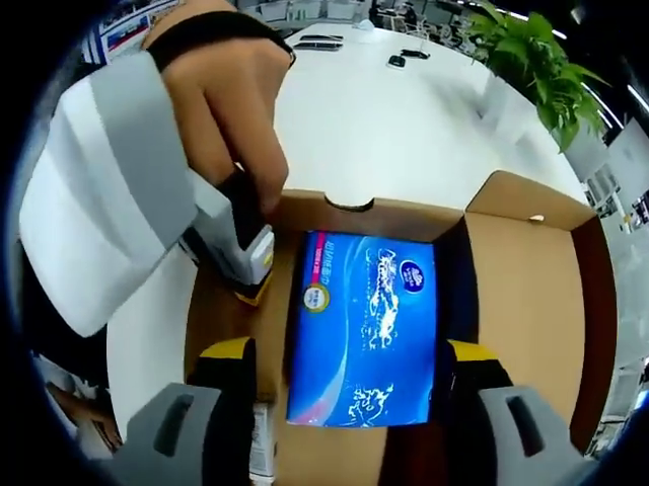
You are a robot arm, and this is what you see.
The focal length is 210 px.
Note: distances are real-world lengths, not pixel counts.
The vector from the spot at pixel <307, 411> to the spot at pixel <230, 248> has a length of 4 inches.
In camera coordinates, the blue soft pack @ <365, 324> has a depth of 5 inches.
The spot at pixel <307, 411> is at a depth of 4 inches.
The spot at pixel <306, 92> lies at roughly 13 inches from the camera.
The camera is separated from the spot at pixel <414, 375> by 4 inches.
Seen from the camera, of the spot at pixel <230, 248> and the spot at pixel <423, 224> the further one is the spot at pixel <423, 224>.
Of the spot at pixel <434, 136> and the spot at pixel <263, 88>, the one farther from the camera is the spot at pixel <434, 136>.
